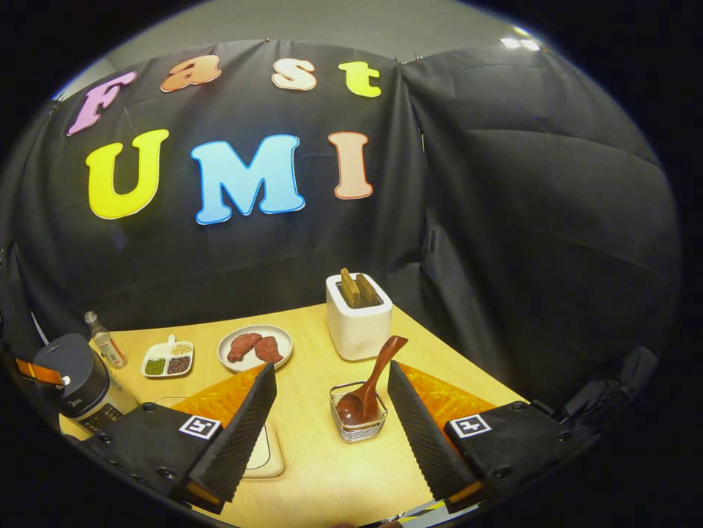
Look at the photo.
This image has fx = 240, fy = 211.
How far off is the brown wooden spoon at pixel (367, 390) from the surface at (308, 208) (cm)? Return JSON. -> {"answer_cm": 64}
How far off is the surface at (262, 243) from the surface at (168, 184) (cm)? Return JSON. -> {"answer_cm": 38}
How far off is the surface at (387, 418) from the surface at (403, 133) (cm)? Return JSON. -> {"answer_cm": 110}
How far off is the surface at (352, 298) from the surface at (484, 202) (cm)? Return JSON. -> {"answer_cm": 64}
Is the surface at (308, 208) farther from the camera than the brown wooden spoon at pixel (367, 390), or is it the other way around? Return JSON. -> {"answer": "surface at (308, 208)"}
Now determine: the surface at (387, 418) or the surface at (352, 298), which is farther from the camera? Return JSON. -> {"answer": "surface at (352, 298)"}
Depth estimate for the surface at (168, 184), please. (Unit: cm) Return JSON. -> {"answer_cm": 49}
